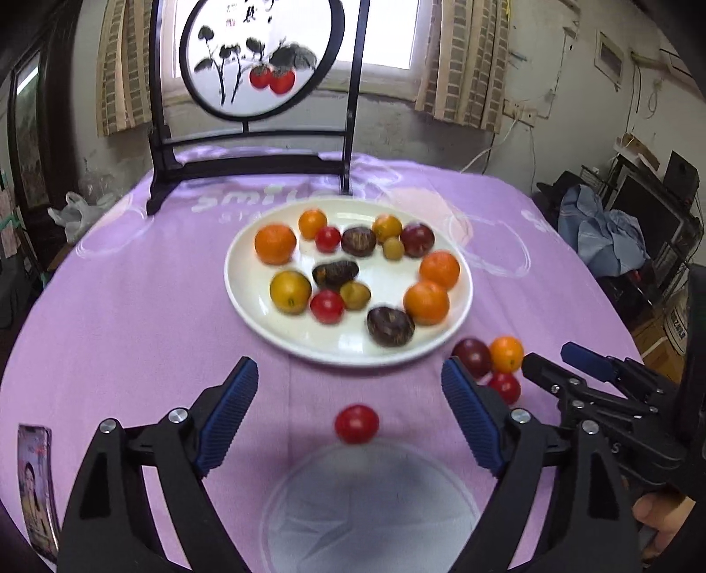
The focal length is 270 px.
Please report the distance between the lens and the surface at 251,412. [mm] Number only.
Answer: 182
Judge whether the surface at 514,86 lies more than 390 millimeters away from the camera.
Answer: Yes
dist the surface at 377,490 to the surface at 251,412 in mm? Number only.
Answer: 110
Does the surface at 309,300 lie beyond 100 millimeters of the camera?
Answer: Yes
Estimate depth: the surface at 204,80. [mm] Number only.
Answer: 307
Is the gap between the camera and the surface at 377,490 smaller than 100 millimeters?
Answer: No
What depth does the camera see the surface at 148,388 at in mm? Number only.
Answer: 176
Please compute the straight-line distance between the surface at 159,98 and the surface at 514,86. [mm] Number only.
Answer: 1224
